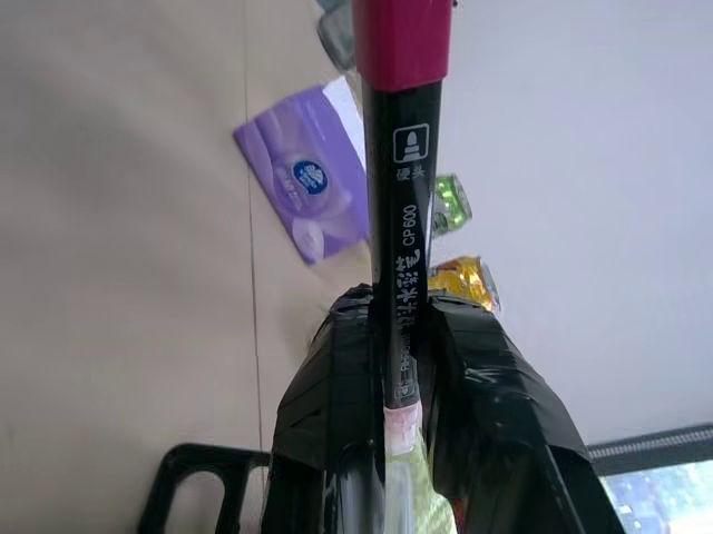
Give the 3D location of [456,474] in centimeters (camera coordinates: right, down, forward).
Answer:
(1.5, 3.1, 6.4)

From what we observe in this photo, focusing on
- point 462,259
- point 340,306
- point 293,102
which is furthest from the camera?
point 462,259

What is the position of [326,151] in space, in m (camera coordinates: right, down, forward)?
(-0.016, -0.078, 0.296)

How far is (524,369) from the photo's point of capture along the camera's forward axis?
65 mm

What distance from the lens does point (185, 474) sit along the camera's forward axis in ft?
0.56

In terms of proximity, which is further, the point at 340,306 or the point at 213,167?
the point at 213,167

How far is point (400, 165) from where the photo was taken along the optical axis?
6.8 cm

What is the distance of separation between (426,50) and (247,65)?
1.247ft

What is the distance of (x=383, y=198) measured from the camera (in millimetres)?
72

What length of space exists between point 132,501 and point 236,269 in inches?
5.71

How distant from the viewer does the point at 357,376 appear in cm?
6.4

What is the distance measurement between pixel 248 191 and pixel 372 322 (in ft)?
0.85

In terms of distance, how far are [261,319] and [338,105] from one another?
0.558 feet

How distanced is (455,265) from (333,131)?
0.551ft

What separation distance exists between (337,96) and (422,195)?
289 millimetres

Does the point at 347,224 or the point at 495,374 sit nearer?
the point at 495,374

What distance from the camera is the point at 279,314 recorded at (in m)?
0.29

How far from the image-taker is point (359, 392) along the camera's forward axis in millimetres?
62

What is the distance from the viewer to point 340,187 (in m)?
0.30

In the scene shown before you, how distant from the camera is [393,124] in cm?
6.5

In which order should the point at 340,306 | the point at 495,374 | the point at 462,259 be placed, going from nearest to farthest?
the point at 495,374 → the point at 340,306 → the point at 462,259

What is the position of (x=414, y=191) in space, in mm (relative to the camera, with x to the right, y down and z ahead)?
(10, -12, 71)

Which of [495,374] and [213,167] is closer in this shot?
[495,374]
